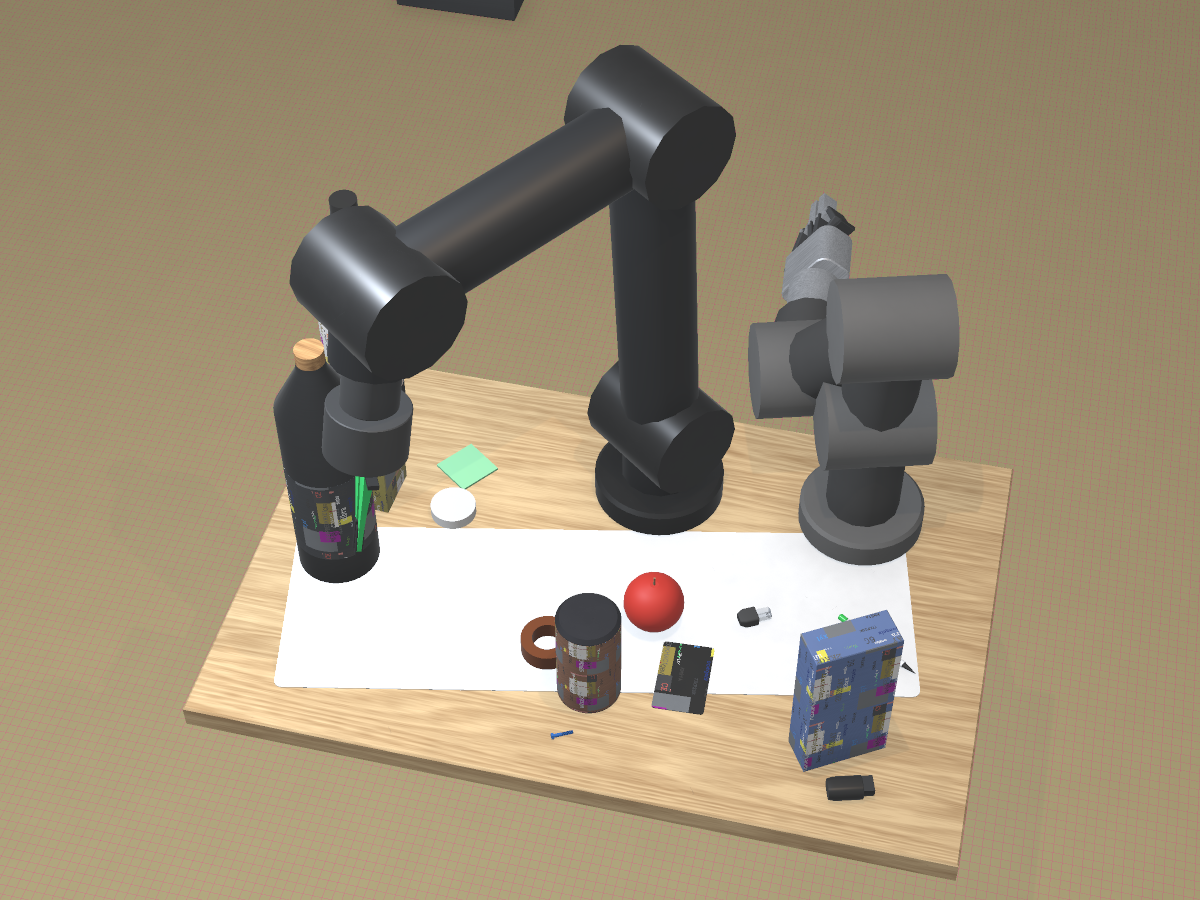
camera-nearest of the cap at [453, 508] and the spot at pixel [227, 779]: The cap at [453, 508]
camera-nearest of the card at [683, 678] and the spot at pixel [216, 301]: The card at [683, 678]
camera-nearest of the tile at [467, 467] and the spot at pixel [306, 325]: The tile at [467, 467]
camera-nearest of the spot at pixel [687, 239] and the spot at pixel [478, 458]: The spot at pixel [687, 239]
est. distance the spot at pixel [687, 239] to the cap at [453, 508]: 1.5ft
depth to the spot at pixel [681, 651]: 6.9ft
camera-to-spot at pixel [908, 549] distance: 7.2ft
